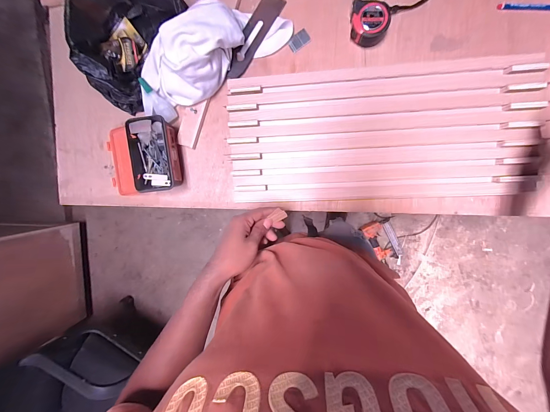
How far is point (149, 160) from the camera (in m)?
0.49
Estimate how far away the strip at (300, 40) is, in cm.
50.1
